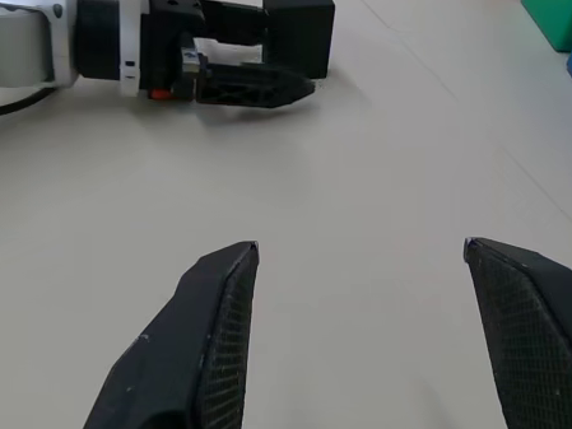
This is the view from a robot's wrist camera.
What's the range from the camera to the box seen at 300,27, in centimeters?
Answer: approximately 32.3 centimeters
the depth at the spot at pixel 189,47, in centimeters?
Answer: approximately 28.8 centimeters
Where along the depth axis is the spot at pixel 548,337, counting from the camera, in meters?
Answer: approximately 0.066 meters
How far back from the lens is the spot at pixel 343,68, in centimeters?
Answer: approximately 37.1 centimeters
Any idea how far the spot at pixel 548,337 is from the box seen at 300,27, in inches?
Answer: approximately 11.5 inches
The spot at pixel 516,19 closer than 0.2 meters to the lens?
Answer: no
